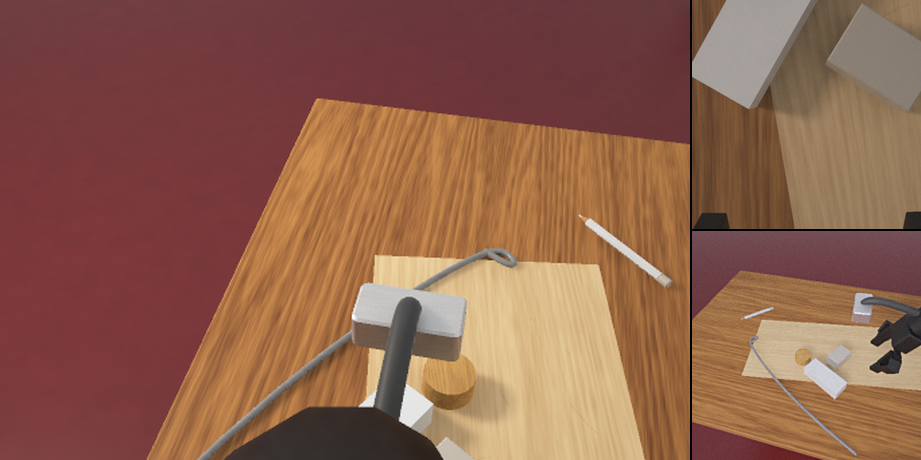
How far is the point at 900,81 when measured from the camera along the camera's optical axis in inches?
7.21

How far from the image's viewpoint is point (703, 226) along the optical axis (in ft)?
0.365

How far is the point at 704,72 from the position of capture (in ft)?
0.621

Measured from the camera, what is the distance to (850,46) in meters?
0.182

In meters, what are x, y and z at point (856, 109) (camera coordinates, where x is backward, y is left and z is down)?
(-0.217, -0.037, -0.004)

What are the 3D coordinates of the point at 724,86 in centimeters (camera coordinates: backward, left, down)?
(-19.0, 5.1, -1.7)

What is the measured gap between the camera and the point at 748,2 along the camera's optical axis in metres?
0.186

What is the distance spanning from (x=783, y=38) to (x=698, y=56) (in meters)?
0.054

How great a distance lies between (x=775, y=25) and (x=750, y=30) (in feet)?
0.053

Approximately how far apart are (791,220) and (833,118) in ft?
0.267

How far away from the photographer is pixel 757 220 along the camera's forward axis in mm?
225

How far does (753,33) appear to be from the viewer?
0.187 meters

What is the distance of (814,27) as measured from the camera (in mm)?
214

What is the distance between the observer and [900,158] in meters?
0.219

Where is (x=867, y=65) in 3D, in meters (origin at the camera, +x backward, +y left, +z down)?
(-0.183, -0.037, -0.030)
